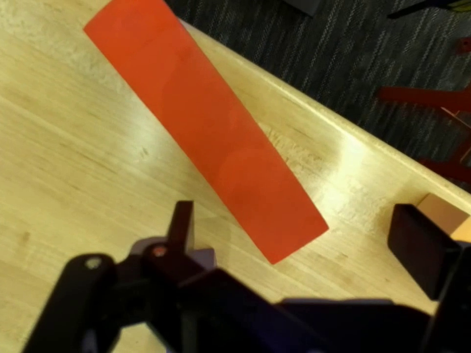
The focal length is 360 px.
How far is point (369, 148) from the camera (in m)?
0.213
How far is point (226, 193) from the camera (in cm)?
18.0
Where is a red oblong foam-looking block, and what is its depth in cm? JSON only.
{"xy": [207, 128], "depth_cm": 17.0}
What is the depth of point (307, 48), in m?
1.137
